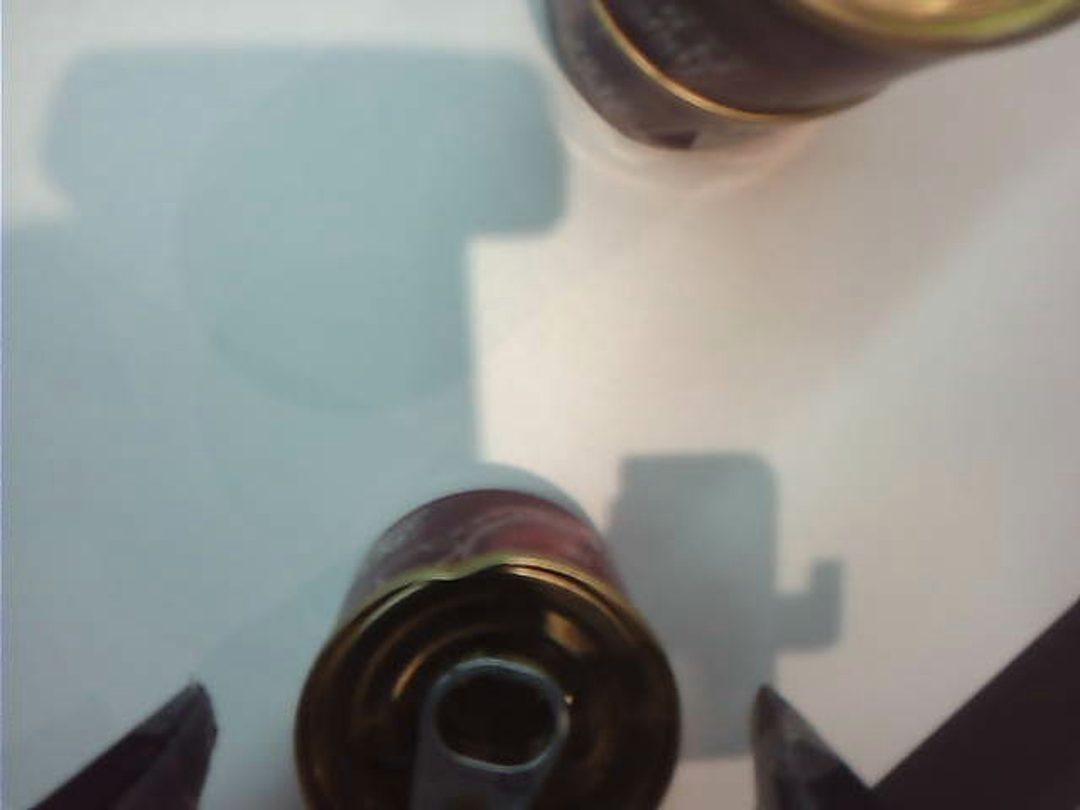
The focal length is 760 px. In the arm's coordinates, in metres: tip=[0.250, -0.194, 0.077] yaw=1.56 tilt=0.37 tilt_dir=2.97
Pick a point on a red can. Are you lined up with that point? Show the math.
Red can: at (488, 674)
Going straight down, the gripper lands at: (482, 667)
Offset right in the picture ≈ 0.001 m
Offset up in the picture ≈ -0.001 m
Picture right, in the arm's axes = (cos(yaw), sin(yaw)) = (cos(1.56), sin(1.56)) = (0.011, 1.000)
Picture up, in the arm's axes = (-sin(yaw), cos(yaw)) = (-1.000, 0.011)
Move = offset right × picture right + offset up × picture up = 0.001 × (0.011, 1.000) + (-0.001) × (-1.000, 0.011) = (0.001, 0.001) m
Goal = tip + move = (0.250, -0.194) + (0.001, 0.001) = (0.251, -0.193) m
Distance to move = √(0.001² + 0.001²) = 0.001 m
Lined up (within 0.02 m)? 0.001 < 0.02, so yes
